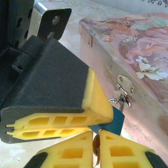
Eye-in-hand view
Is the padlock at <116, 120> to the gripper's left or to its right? Going by the photo, right.
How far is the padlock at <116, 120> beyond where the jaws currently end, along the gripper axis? Approx. 12 millimeters.
